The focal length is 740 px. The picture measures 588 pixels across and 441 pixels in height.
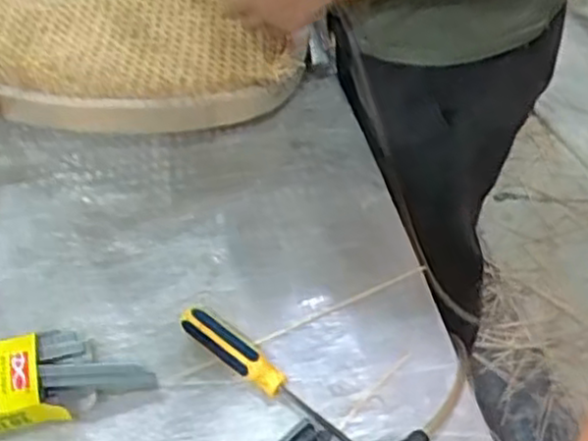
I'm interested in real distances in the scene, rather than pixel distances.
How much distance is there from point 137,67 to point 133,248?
0.207m

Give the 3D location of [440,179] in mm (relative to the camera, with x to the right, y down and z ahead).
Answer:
(168, -47, 864)

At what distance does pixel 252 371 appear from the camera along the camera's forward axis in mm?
655

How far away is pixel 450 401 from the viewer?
25.91 inches

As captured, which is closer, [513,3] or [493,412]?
[513,3]

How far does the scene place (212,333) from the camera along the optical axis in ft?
2.194

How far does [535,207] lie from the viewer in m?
1.742

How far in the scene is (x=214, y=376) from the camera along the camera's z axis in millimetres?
675

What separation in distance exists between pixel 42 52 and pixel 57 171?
0.132 m

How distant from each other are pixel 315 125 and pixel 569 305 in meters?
0.948

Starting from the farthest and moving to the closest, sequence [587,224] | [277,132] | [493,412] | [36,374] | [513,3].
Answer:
[587,224] > [493,412] > [277,132] > [513,3] > [36,374]

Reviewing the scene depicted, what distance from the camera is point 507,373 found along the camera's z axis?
1.470 metres

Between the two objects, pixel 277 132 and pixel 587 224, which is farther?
pixel 587 224

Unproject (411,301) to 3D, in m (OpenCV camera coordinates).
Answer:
(0.116, 0.079, 0.735)

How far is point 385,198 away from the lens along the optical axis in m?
0.808

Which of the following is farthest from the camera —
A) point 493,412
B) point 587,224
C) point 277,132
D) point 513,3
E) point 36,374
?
point 587,224

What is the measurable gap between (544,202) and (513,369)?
45.9cm

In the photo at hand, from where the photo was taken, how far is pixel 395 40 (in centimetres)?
74.0

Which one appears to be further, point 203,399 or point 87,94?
point 87,94

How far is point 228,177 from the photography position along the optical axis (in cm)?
81.6

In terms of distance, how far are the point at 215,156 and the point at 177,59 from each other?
12.3cm

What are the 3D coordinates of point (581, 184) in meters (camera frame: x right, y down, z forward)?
(0.677, -0.085, 1.774)

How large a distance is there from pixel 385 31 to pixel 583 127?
4.211 ft
